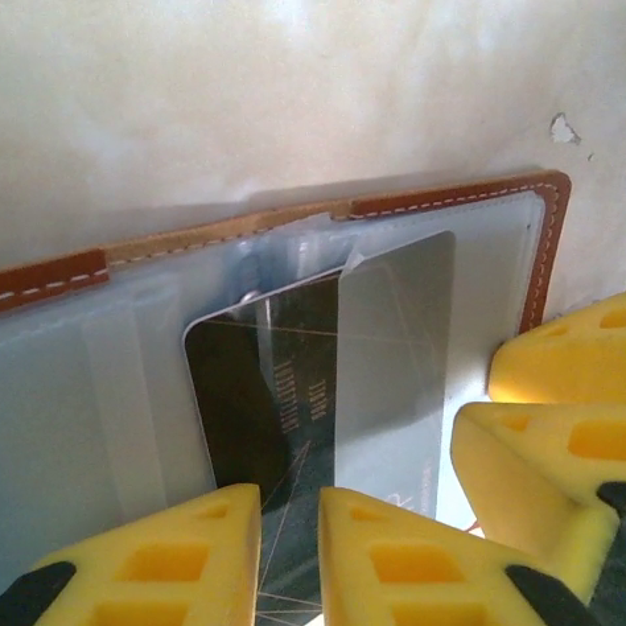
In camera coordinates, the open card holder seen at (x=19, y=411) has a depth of 7.4 centimetres.
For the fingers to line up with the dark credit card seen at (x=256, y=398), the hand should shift 0.6 centimetres to the left.
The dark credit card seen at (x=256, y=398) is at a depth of 9.2 centimetres.
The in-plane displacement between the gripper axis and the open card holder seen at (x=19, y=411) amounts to 3.9 centimetres to the left and 2.8 centimetres up.
